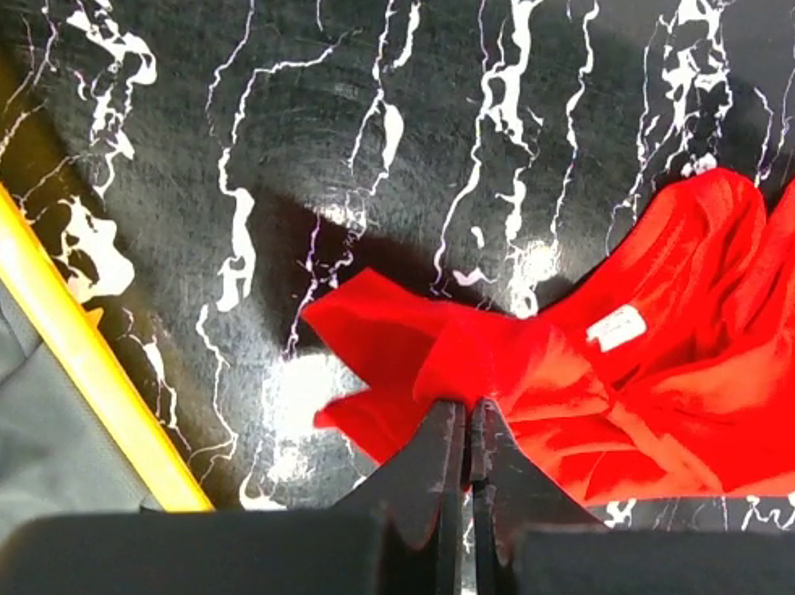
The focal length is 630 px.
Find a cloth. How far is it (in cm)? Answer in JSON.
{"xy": [779, 343], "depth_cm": 36.9}
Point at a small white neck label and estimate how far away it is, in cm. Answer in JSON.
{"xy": [625, 324], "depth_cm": 33.7}
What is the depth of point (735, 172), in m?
0.363
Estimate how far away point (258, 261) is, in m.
0.271
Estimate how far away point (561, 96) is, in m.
0.306
